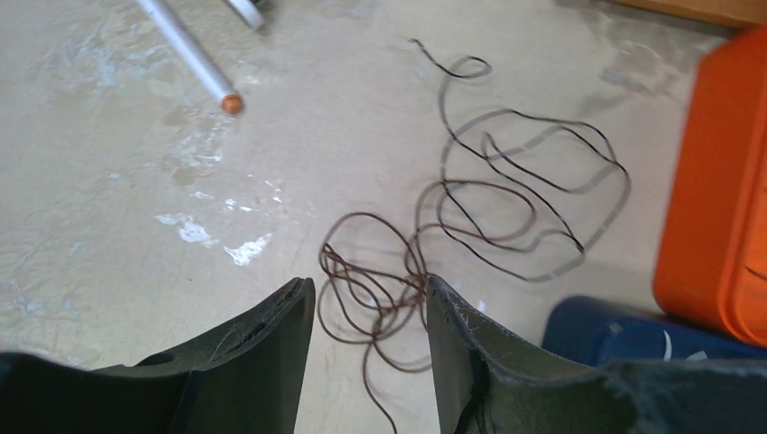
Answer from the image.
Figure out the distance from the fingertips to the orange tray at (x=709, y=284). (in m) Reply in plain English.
I'd put it at 0.198 meters.
